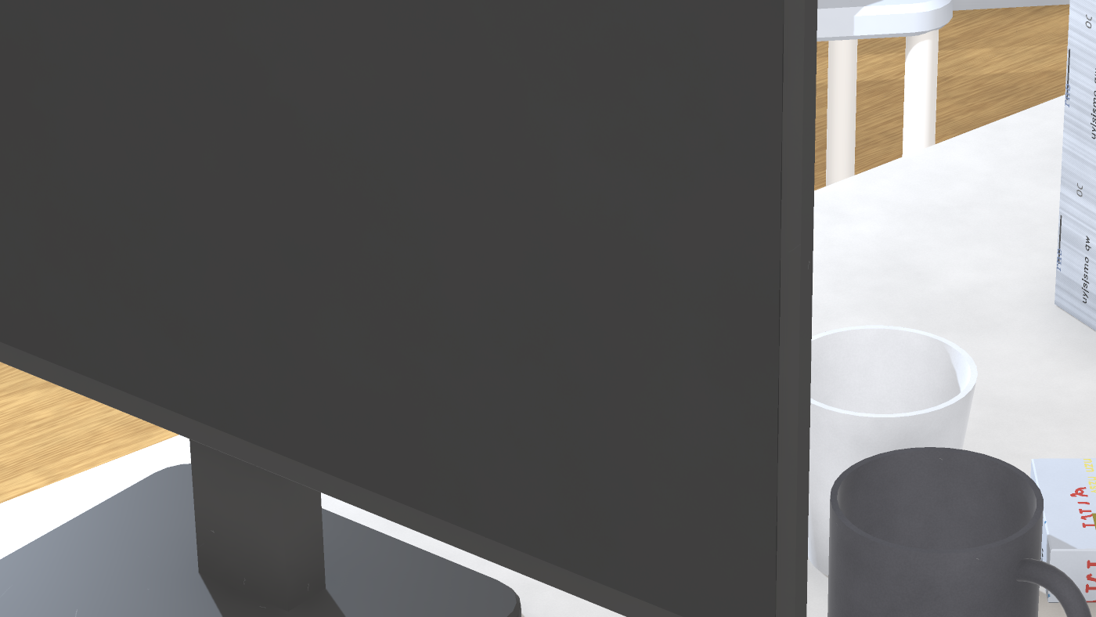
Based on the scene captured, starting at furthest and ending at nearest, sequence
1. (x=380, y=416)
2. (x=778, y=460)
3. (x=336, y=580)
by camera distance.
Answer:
(x=336, y=580) → (x=380, y=416) → (x=778, y=460)

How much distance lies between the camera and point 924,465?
163.0 centimetres

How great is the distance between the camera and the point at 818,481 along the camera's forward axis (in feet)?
5.512

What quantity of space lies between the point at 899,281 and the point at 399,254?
0.513 meters

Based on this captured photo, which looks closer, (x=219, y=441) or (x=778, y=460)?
(x=778, y=460)

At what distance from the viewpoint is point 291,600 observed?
1669mm

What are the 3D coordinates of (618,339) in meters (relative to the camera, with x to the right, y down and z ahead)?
(0.028, 0.012, 1.459)

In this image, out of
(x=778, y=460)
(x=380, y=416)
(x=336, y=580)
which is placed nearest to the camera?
(x=778, y=460)

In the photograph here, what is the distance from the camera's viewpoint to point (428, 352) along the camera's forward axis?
5.026 feet

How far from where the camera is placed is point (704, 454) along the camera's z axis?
1.452 meters

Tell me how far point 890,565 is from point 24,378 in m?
2.137

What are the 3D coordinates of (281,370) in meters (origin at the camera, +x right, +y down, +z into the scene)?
(-0.113, 0.026, 1.595)

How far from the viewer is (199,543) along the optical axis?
1692mm

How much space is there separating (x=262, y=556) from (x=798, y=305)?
0.368m

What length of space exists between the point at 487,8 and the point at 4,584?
1.363 ft

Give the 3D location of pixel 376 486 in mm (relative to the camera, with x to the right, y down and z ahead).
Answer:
(-72, 75, 1584)

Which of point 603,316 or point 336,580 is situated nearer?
point 603,316

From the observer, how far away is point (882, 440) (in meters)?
1.651

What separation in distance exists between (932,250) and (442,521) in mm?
519

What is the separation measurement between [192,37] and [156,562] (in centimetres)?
27.8

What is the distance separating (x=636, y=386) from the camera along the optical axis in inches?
57.57

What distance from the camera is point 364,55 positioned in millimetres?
1491
